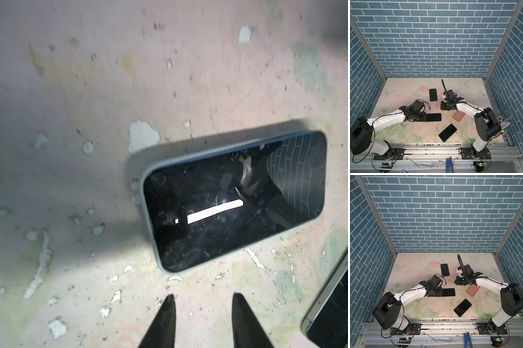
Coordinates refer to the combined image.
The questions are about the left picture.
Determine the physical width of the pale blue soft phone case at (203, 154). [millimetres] 73 millimetres
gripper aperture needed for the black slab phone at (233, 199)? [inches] 2.8 inches
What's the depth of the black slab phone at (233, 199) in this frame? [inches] 5.4 inches
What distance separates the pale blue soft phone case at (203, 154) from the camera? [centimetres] 12.5 centimetres
